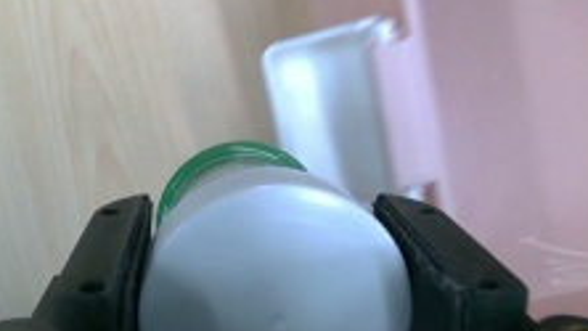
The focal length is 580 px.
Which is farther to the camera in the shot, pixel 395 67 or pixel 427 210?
pixel 395 67

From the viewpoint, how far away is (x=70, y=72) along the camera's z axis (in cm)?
24.0

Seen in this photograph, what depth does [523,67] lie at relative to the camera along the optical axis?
26.5 cm

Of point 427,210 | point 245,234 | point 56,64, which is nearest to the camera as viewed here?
point 245,234

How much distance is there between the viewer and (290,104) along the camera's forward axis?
0.253 meters

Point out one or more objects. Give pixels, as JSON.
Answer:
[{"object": "green band", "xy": [231, 157]}]

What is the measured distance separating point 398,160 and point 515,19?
2.98 inches

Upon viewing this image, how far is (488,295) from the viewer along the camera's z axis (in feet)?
0.243

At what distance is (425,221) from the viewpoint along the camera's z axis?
94 mm

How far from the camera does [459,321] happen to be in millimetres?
74

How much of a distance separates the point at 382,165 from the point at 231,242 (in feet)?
0.617

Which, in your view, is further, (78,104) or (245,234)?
(78,104)

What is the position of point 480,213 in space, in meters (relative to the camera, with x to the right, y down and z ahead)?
(0.082, 0.022, 0.269)

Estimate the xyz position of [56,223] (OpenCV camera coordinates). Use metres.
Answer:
(-0.106, 0.026, 0.245)

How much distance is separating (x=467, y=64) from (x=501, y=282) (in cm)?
20.0

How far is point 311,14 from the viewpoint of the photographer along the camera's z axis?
0.252 m

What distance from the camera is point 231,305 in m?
0.079

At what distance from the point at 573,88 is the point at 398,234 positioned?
0.209 metres
